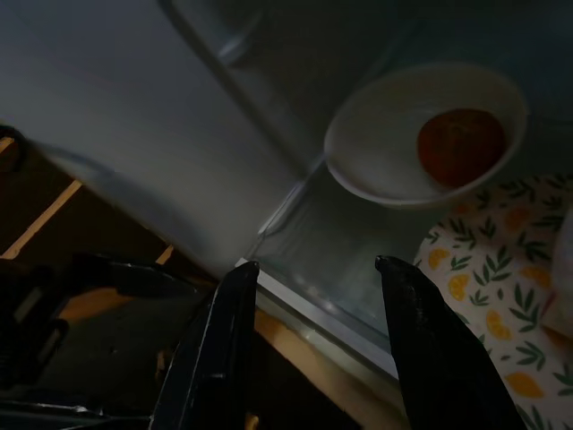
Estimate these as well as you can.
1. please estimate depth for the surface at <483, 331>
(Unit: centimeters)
Approx. 23.2 cm
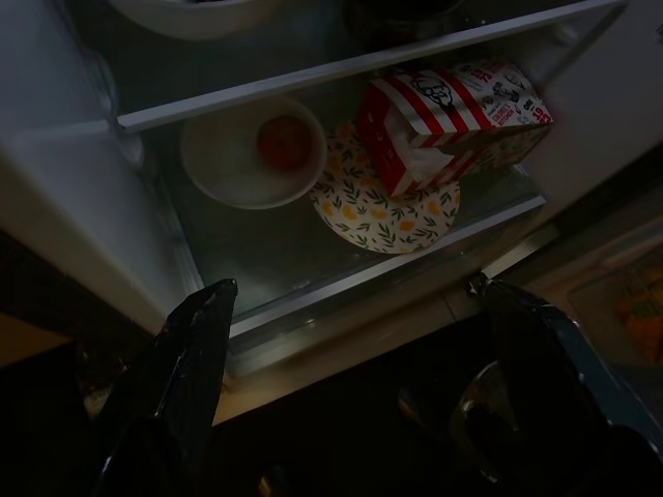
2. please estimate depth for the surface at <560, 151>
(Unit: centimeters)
Approx. 49.3 cm
